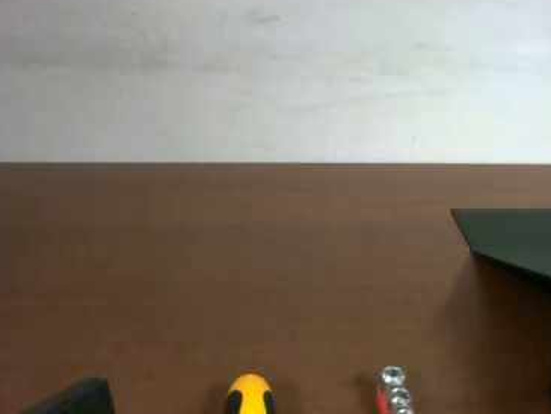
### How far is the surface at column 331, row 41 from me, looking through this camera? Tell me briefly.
The range from the camera to the surface at column 331, row 41 is 21.8 in.

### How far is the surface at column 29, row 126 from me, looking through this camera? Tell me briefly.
The range from the camera to the surface at column 29, row 126 is 24.2 in.

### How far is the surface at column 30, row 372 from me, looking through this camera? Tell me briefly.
The range from the camera to the surface at column 30, row 372 is 13.2 in.

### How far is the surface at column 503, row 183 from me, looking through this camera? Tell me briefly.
The range from the camera to the surface at column 503, row 183 is 22.1 in.

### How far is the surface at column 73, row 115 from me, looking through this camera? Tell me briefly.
The range from the camera to the surface at column 73, row 115 is 23.9 in.

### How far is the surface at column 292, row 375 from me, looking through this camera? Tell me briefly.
The range from the camera to the surface at column 292, row 375 is 12.5 in.

